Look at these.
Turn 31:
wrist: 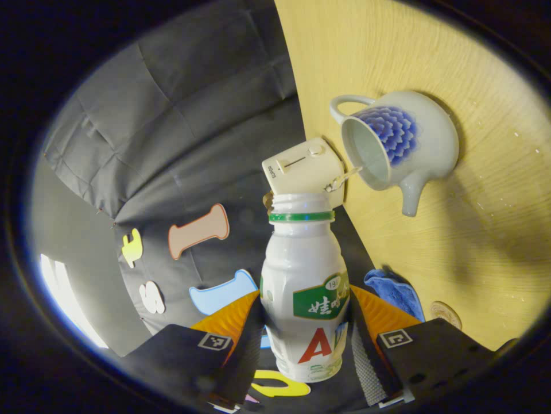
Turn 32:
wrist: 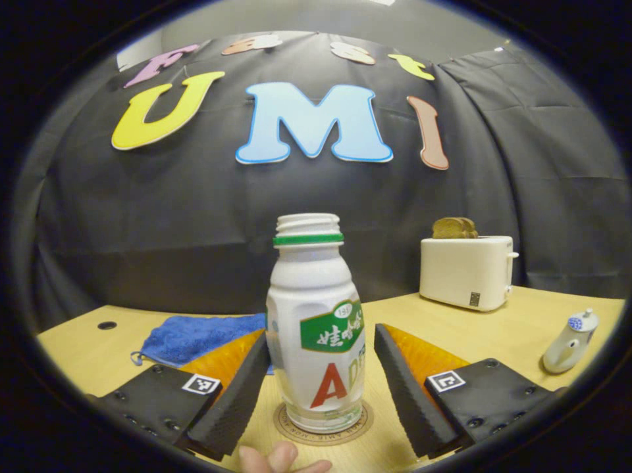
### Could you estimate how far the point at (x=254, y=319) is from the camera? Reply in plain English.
I'd say 35.4 cm.

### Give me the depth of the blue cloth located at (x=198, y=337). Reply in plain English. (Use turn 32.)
That's 25.0 cm.

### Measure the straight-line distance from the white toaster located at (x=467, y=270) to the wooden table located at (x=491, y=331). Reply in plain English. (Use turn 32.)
Roughly 16.5 cm.

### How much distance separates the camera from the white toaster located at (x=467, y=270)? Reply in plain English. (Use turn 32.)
Somewhere near 35.9 cm.

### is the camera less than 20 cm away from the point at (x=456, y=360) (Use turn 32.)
yep

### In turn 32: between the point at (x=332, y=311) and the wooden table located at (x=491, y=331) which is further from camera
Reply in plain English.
The wooden table located at (x=491, y=331) is further.

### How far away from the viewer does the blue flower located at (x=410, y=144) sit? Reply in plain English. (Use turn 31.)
I'd say 8.4 cm.

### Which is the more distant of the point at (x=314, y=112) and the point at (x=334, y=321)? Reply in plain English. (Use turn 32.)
The point at (x=314, y=112) is further.

